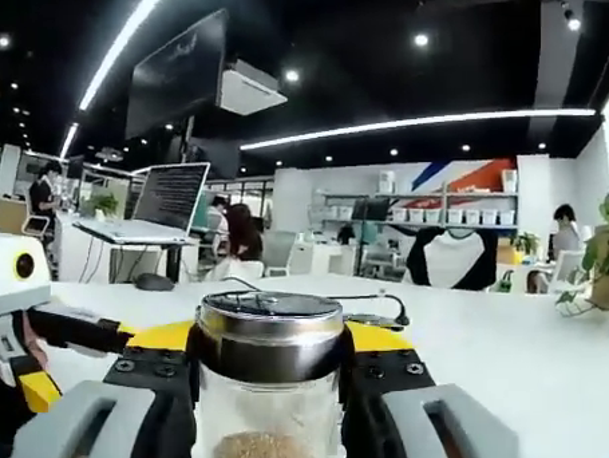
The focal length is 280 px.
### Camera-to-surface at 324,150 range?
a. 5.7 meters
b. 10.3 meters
a

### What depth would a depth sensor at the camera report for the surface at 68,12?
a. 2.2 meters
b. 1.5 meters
b

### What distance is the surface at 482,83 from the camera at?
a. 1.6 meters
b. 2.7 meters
b

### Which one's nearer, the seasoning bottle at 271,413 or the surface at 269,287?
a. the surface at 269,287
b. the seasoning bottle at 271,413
b

